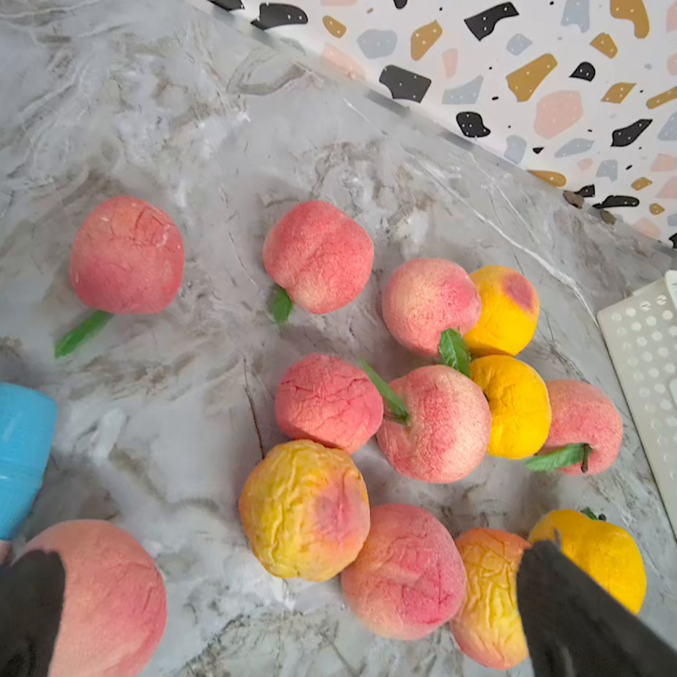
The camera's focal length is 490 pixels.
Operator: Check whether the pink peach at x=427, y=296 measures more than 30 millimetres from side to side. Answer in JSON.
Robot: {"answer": true}
